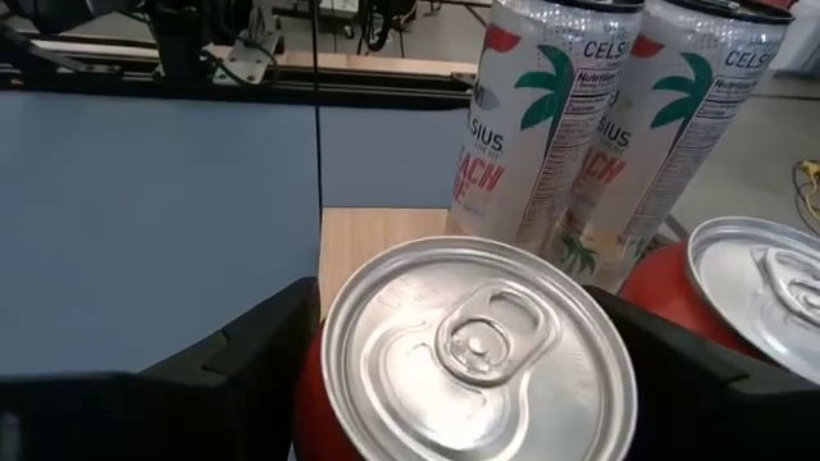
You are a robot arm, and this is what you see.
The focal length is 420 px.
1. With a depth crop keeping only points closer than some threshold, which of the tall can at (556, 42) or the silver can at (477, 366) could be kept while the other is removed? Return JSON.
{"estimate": "the silver can"}
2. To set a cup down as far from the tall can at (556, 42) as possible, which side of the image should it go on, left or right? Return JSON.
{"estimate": "left"}
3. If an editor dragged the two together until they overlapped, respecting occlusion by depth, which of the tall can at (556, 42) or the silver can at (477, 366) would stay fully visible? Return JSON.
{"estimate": "the silver can"}
